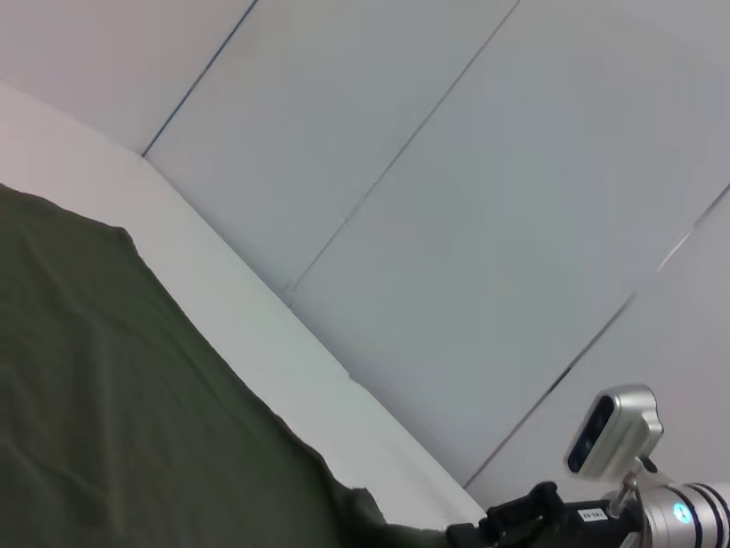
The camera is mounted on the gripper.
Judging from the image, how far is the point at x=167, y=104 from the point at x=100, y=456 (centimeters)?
85.0 cm
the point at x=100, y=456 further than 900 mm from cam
no
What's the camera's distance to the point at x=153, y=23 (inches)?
40.8 in
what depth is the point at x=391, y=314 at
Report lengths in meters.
0.963 m
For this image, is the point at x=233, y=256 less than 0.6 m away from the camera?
no
